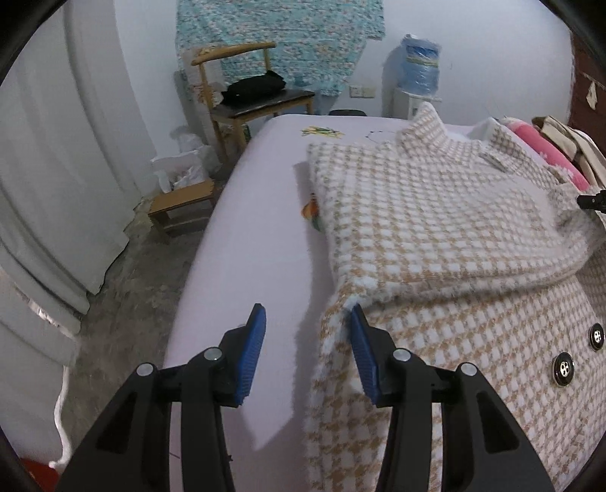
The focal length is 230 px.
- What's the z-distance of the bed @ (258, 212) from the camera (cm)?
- 21.5 centimeters.
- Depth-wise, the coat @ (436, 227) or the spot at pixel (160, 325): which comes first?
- The coat @ (436, 227).
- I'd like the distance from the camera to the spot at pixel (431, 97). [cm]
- 105.2 centimeters.
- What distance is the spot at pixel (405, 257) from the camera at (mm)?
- 138 millimeters.
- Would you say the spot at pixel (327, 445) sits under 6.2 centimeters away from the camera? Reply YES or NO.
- NO.
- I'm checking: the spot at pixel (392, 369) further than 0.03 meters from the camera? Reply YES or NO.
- YES.
